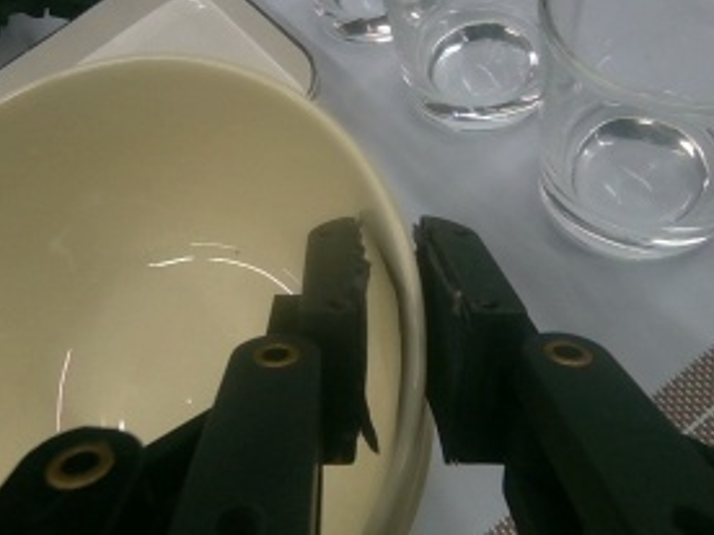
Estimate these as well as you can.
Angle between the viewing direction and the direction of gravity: 27°
